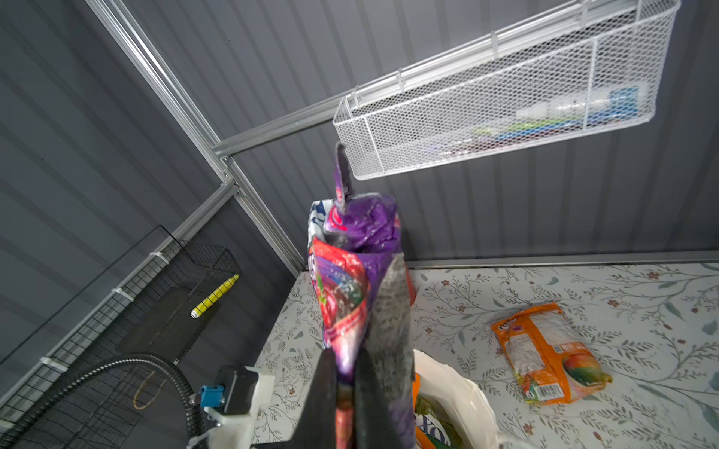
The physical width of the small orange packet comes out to 11.7cm.
